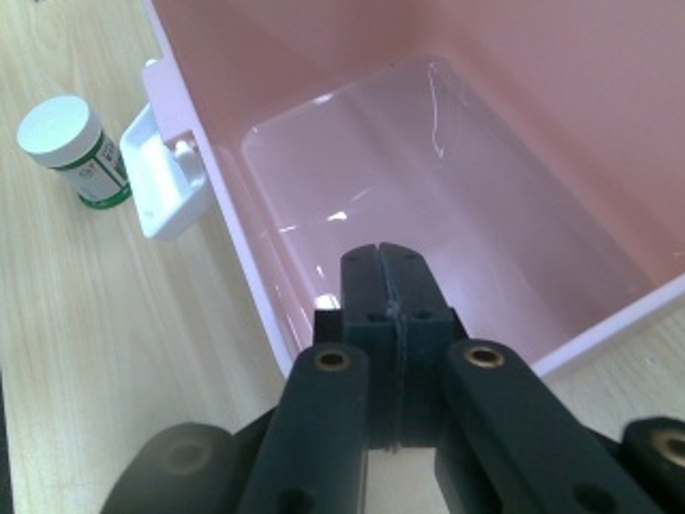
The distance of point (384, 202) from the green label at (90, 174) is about 164 millimetres.
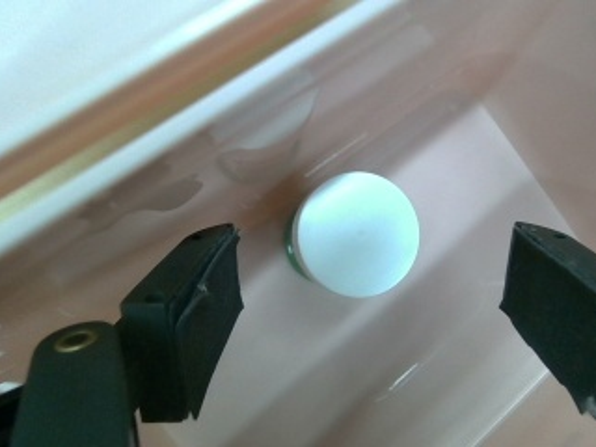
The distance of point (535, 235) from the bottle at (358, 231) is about 51 millimetres.
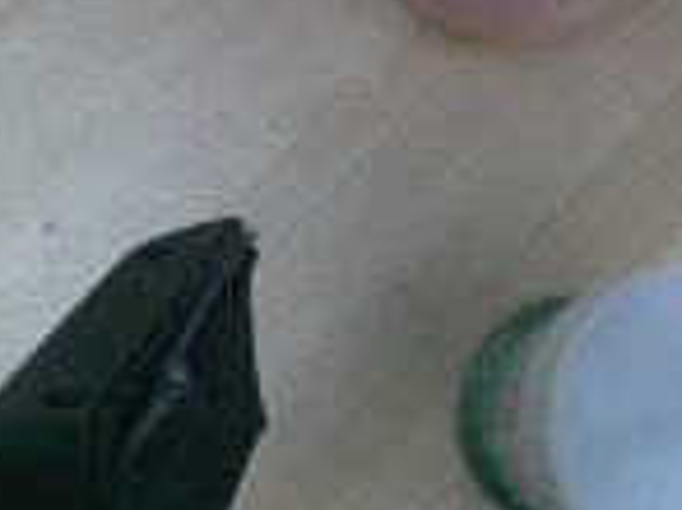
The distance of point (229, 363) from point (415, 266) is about 79 millimetres.
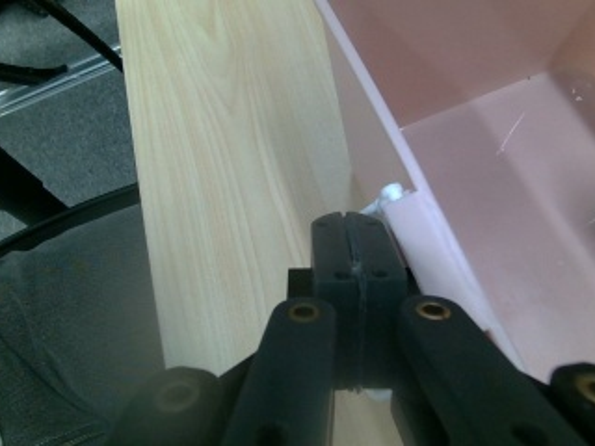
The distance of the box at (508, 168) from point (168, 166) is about 205 millimetres.
